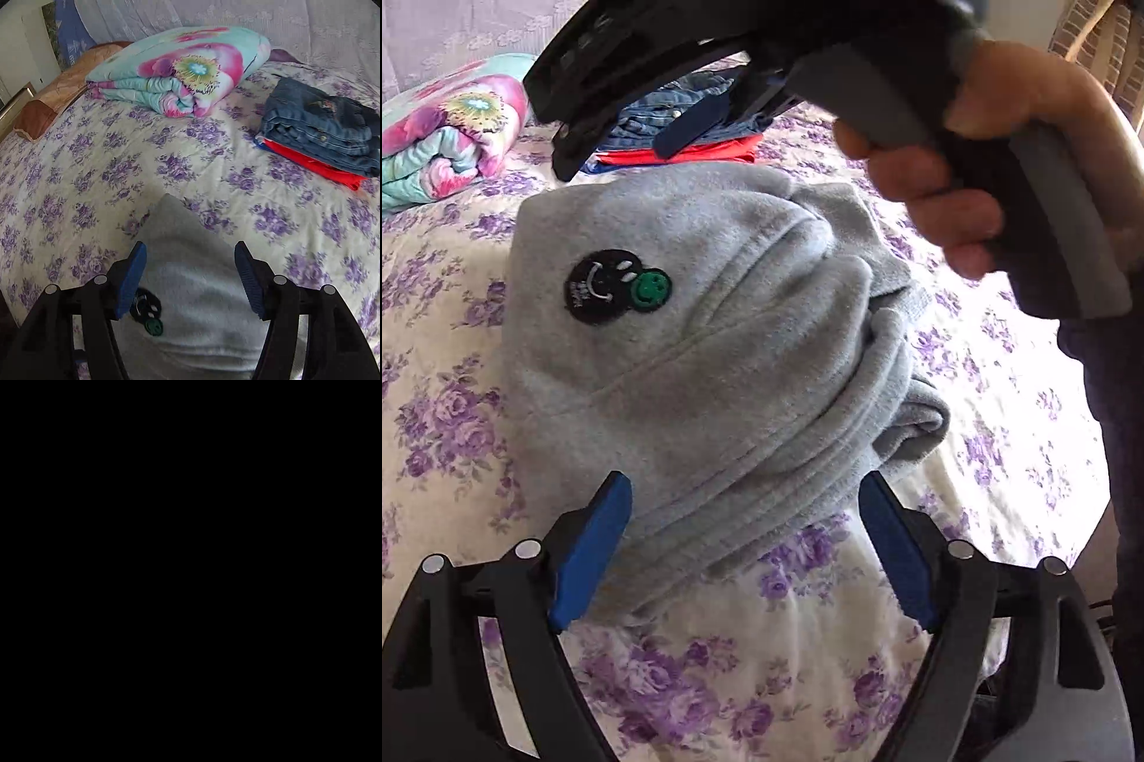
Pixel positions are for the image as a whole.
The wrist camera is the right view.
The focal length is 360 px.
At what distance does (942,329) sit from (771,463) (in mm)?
224

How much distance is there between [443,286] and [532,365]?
0.458ft

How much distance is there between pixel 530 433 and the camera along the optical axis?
0.434 feet

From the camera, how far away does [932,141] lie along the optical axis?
0.240 feet

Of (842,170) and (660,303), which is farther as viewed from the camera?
(842,170)

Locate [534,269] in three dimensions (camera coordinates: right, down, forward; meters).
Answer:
(-0.117, -0.059, 0.154)

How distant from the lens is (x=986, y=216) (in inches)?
2.97

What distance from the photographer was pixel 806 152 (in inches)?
18.89

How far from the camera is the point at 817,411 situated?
151 millimetres

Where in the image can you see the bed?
(396, 382)

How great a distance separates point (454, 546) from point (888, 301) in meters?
0.240

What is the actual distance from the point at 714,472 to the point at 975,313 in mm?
336

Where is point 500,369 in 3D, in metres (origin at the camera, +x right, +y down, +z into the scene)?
(-0.142, -0.007, 0.158)

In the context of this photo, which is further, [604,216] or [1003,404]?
[1003,404]

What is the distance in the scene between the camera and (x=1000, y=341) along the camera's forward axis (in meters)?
0.316

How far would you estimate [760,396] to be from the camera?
14.6 centimetres

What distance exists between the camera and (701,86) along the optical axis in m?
0.326
